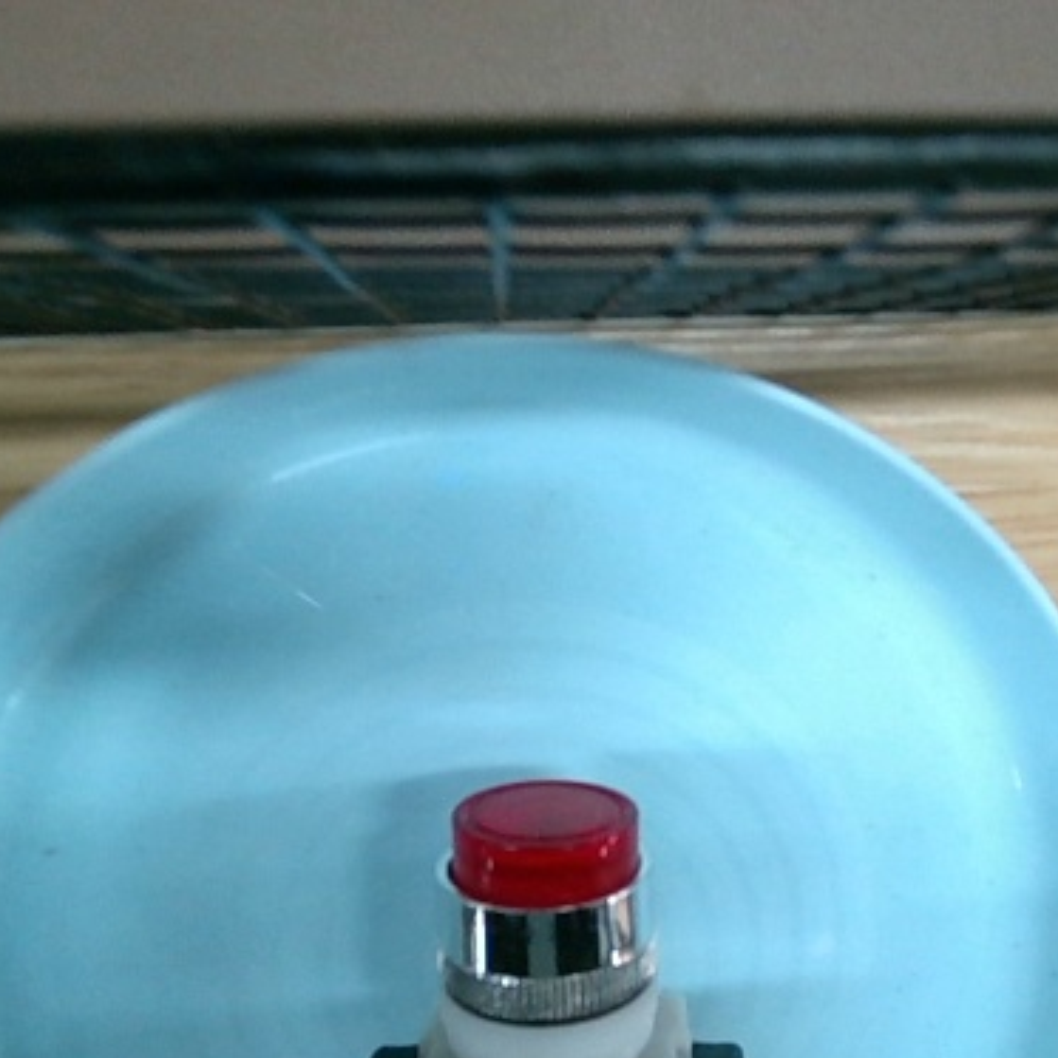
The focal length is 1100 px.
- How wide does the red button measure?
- 0.9 in
